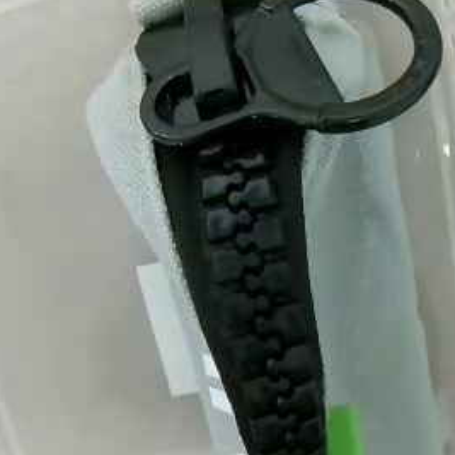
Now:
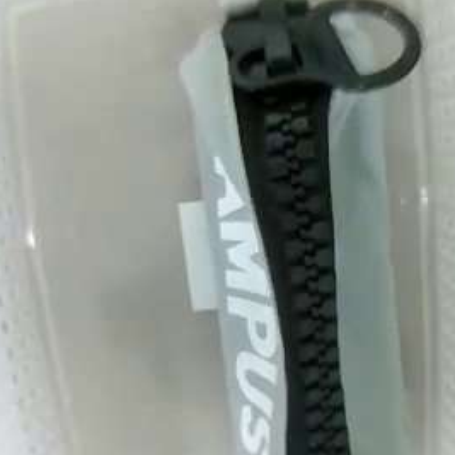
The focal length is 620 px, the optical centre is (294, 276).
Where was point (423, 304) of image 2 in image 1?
out of view
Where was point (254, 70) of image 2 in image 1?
[180, 110]
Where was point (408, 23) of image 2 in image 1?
[415, 3]
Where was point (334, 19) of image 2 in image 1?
[303, 10]
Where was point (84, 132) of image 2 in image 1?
[8, 187]
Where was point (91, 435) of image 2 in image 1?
out of view
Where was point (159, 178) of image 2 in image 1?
[107, 236]
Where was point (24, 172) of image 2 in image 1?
out of view
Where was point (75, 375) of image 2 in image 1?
out of view
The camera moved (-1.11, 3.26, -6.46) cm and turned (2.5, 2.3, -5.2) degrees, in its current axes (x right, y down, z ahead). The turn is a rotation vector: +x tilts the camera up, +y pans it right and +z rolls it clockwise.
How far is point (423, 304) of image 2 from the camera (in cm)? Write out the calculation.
In image 1: out of view, so can't triangulate
Estimated depth ≈ 28.6 cm
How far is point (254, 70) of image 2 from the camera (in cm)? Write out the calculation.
In image 1: (180, 110)
Lens distortion: too large to triangulate
Estimated depth ≈ 18.0 cm
